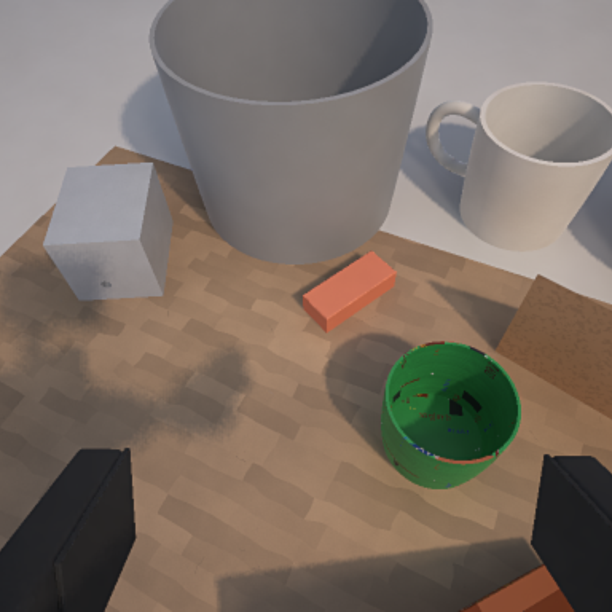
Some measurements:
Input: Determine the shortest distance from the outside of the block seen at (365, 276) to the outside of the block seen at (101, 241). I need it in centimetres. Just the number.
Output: 10.3
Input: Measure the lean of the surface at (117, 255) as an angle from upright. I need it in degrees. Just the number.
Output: 0
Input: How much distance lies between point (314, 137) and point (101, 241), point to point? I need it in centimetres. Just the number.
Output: 14.9
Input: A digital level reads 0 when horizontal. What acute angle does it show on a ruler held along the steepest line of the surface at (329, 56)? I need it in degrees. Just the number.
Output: 86
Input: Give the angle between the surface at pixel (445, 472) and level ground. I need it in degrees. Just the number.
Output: 88
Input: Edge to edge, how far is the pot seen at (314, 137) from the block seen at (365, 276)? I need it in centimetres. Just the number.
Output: 1.8
